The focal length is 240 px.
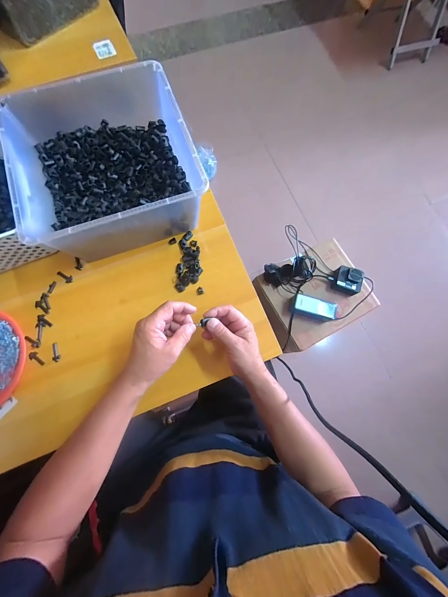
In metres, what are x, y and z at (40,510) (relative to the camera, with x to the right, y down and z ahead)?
(-0.222, 0.257, 0.289)

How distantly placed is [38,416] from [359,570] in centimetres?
70.5

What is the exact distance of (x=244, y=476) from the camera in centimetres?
34.1

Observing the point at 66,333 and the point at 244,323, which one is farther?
the point at 66,333

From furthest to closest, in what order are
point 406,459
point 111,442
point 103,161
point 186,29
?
point 186,29 → point 406,459 → point 103,161 → point 111,442

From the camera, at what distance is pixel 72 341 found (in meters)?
0.457

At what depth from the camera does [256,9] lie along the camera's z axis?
1498mm

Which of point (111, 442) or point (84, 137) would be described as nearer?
point (111, 442)

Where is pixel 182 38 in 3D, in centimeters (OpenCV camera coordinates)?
(-23.9, -148.7, 136.4)

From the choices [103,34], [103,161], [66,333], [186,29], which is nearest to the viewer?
[66,333]

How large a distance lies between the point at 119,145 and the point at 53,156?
0.129 meters

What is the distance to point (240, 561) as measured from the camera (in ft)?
0.710

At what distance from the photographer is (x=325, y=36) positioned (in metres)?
1.639

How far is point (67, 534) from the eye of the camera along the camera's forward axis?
0.991 feet

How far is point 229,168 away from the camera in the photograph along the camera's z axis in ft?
3.843

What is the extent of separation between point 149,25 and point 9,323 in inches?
83.21

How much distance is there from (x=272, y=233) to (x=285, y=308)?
1.732 ft

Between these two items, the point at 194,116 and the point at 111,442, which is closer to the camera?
the point at 111,442

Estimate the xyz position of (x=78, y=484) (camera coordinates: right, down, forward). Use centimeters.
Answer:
(-18.6, 23.6, 30.4)

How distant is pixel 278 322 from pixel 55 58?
0.957 metres

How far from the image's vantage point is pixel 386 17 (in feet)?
4.406

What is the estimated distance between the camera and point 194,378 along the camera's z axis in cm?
45.4

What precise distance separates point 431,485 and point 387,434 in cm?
22.8
